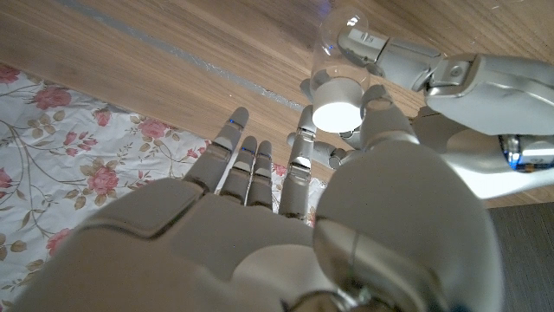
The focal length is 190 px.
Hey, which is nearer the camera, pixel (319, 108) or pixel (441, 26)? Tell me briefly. The closer one is pixel (319, 108).
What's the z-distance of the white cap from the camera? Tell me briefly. Roughly 5.4 inches from the viewpoint.
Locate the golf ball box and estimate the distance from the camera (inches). I can't tell, because I don't see any golf ball box.
